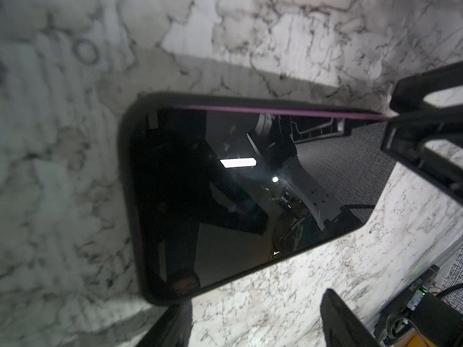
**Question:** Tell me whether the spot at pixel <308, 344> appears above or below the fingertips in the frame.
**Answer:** Below.

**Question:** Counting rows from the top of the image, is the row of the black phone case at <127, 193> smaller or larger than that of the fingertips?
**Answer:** Smaller.

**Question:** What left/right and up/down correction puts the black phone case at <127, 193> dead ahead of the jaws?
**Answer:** Left 4.1 centimetres, then up 5.5 centimetres.

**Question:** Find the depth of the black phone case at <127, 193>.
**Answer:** Approximately 6.7 centimetres.

